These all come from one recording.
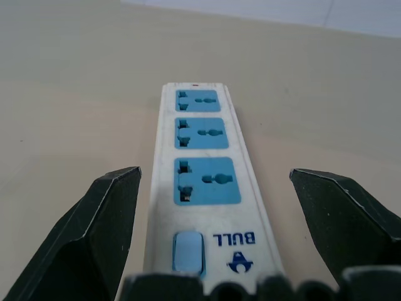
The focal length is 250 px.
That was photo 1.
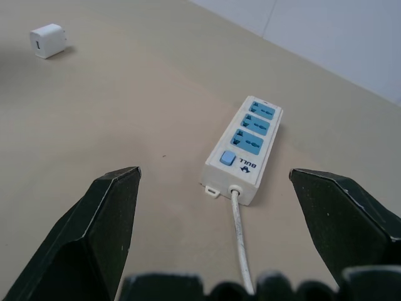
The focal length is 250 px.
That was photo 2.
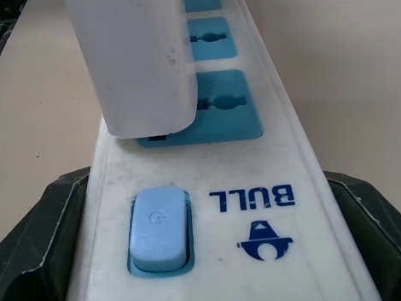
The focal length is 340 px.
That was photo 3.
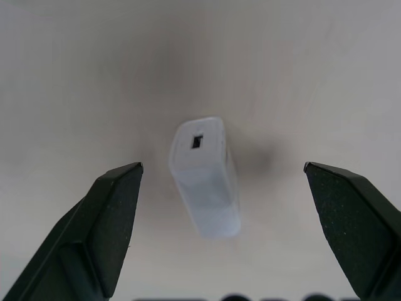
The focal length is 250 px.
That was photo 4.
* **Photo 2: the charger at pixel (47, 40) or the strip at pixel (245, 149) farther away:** the charger
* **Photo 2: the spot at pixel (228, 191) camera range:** 25.1 cm
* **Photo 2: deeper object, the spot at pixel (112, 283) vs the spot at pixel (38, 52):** the spot at pixel (38, 52)
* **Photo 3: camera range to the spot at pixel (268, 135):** 8.4 cm
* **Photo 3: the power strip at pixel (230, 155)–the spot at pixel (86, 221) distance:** 3.5 cm
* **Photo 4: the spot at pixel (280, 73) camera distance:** 9.7 cm
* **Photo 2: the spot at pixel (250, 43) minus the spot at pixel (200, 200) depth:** 32.9 cm
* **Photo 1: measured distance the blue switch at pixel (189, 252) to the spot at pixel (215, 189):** 3.5 cm
